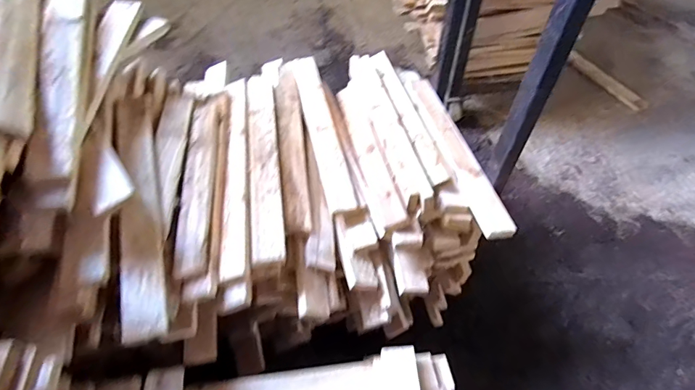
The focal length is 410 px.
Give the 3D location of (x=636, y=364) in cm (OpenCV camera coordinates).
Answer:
(77.8, 45.8, 109.0)

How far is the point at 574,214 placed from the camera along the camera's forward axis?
1396mm

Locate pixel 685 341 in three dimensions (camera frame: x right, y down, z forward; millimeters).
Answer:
(938, 407, 1123)

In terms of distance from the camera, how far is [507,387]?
3.458ft

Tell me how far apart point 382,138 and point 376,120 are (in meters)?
0.059

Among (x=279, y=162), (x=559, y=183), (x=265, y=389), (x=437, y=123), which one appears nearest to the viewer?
(x=265, y=389)

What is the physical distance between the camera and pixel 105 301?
0.666 meters

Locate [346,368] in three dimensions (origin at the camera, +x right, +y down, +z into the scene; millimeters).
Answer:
(-2, 291, 679)

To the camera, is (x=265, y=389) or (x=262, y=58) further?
(x=262, y=58)

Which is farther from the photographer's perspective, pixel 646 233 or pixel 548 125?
pixel 548 125

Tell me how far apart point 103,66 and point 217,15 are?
164.2 cm

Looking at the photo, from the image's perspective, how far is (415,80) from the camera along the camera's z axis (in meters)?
1.054

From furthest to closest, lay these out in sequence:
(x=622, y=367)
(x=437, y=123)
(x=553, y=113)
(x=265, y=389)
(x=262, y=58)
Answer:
(x=262, y=58) > (x=553, y=113) > (x=622, y=367) > (x=437, y=123) > (x=265, y=389)

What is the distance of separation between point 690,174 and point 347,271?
1497mm

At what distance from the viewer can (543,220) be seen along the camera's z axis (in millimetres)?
1363

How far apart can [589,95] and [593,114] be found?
0.417 ft

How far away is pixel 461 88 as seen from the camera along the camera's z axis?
4.998 feet

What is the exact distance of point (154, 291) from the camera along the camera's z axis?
0.574 metres

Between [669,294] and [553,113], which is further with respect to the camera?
[553,113]

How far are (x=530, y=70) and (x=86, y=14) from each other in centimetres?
76.4

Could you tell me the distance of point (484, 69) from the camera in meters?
1.460

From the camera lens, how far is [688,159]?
1563 mm

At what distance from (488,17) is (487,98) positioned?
1.305 ft
